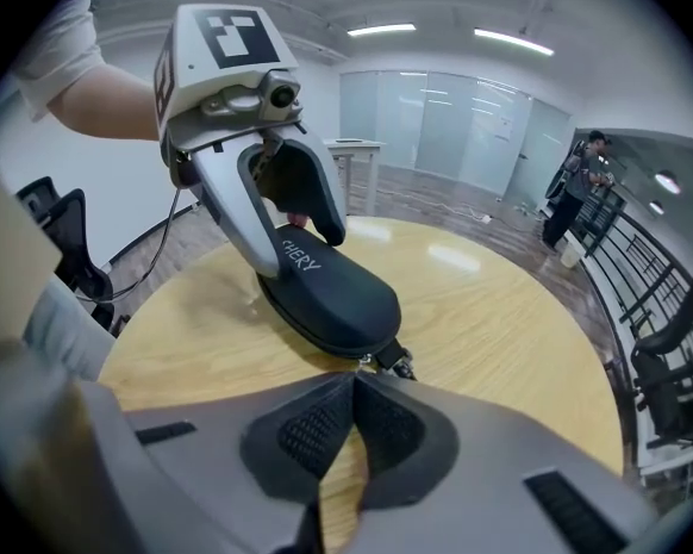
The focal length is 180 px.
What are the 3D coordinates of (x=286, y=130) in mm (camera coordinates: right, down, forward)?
(-48, -115, 116)

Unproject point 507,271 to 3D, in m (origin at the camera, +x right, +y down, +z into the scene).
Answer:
(0.220, -0.010, 0.195)

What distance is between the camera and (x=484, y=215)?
6.858 feet

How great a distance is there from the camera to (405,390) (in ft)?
0.260

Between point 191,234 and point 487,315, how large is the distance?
2746 mm

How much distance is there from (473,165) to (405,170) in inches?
59.97

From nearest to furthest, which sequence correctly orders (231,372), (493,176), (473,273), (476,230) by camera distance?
(231,372) → (473,273) → (476,230) → (493,176)

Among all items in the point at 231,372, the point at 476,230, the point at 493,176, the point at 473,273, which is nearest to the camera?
the point at 231,372

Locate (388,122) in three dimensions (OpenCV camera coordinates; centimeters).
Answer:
(93.0, -355.7, 333.0)

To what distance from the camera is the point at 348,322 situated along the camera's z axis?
10.2 centimetres

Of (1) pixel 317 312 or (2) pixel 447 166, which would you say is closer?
(1) pixel 317 312

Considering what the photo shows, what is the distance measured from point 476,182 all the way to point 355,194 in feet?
9.866

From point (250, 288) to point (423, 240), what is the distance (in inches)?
9.15

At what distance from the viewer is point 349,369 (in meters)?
0.124

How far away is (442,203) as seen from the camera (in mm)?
2291

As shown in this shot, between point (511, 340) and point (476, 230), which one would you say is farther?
point (476, 230)

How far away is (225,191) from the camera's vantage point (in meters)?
0.088

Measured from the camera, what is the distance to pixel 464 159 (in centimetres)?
302.7

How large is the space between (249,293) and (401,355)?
0.159 m

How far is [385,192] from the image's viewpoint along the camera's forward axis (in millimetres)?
2530

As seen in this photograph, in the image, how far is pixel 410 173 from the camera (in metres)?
3.534

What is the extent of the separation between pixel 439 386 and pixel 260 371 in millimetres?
138

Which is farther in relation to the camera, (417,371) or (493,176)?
(493,176)
